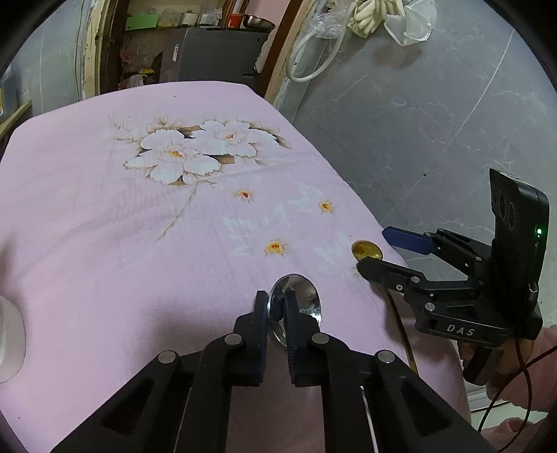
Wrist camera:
<question>I need to know if the spot at pixel column 293, row 61 is closer than 100 centimeters to the camera. Return a boolean.</question>
<answer>True</answer>
<question>Could you check if the spot at pixel column 388, row 132 is closer to the camera than 79 centimeters? Return a boolean.</question>
<answer>True</answer>
<question>Who's farther from the camera here, the spot at pixel column 407, row 206 or the spot at pixel column 321, row 283?</question>
<answer>The spot at pixel column 407, row 206</answer>
<question>Between the spot at pixel column 366, row 233 and the spot at pixel column 325, row 275, which is at greater depth?</question>
<answer>The spot at pixel column 366, row 233</answer>
<question>Work out how far the spot at pixel column 245, row 170 is from the camera's viewpoint. (Unit: centimetres) A rough figure will do.</question>
<answer>20 centimeters</answer>
<question>How far does the spot at pixel column 325, row 275 sit from the spot at pixel column 388, row 132? (Unit: centimetres) A rough figure will do.</question>
<answer>62 centimeters</answer>
<question>Estimate the distance that separates the spot at pixel column 407, row 206 and the spot at pixel column 293, row 61. (Unit: centimetres) A rough figure will do.</question>
<answer>67 centimeters</answer>
